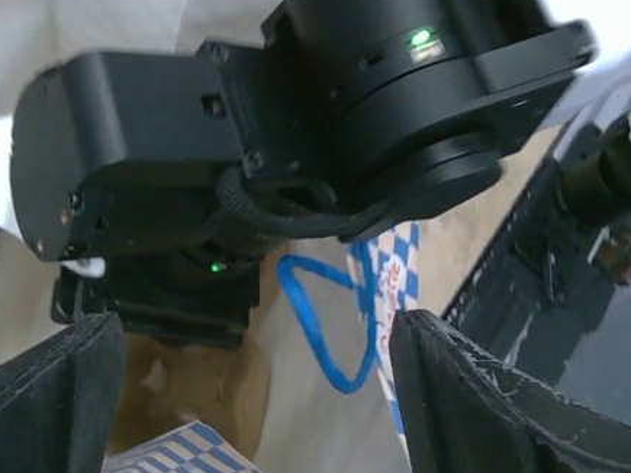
Let me know the depth of point [92, 434]. 12.5 cm
Depth-wise, which is further back, point [578, 227] or point [122, 32]? point [578, 227]
So how far away from us is point [206, 137] in this picture? 17.6 cm
I'd like to know which is nearer the camera: point [417, 198] or point [244, 404]. point [417, 198]
What is the distance between point [99, 140] and point [578, 227], measured point to point? 54.6 cm
